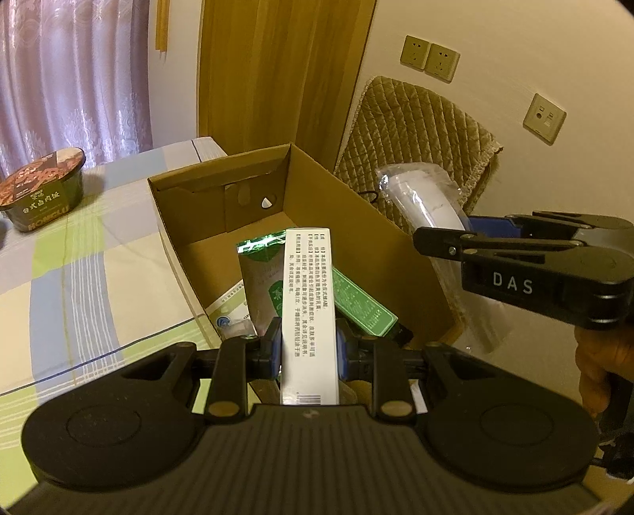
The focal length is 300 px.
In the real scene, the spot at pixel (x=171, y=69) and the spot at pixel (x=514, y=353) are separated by 1317 millimetres, point to point.
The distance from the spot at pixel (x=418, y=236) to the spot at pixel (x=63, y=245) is 513 millimetres.
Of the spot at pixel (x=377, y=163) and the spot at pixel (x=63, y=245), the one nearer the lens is the spot at pixel (x=63, y=245).
